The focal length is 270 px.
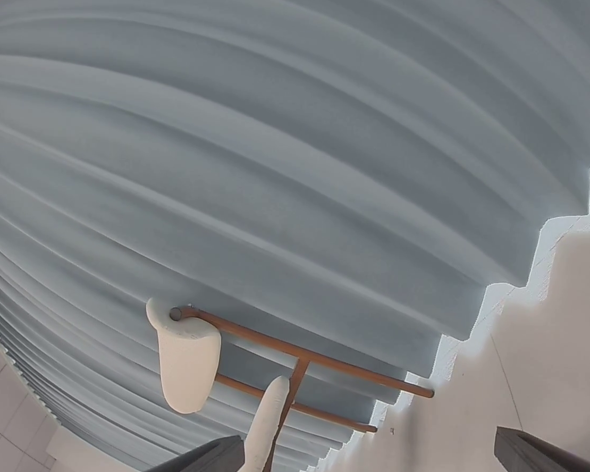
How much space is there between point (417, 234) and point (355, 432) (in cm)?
87.1

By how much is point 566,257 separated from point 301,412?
1.004 meters

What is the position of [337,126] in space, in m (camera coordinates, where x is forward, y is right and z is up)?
(0.505, 0.069, 0.202)

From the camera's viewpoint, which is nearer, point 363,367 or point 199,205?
point 199,205

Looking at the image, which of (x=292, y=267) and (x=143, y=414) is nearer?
(x=292, y=267)

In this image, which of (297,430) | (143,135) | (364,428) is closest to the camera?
(143,135)

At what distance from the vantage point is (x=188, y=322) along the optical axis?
23.19 inches

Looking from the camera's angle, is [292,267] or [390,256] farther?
[292,267]

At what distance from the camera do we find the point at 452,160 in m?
0.502

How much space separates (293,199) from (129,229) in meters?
0.458

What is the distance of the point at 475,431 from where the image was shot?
1.328 ft

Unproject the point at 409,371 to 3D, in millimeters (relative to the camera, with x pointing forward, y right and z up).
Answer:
(656, 308, -370)

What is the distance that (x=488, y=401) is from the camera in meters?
0.420

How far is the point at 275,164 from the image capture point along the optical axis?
1.990 feet

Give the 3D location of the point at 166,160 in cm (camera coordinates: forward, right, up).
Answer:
(62.3, -28.7, 17.1)

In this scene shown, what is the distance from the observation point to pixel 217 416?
3.478 feet

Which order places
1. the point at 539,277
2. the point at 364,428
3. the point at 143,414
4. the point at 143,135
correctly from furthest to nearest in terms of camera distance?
the point at 143,414, the point at 364,428, the point at 143,135, the point at 539,277

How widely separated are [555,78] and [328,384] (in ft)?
3.401

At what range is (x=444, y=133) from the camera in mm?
479

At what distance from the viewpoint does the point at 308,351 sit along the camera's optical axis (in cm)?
66.1

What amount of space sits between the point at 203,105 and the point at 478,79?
481 mm

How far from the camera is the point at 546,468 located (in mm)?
35

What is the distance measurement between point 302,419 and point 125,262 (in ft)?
2.763
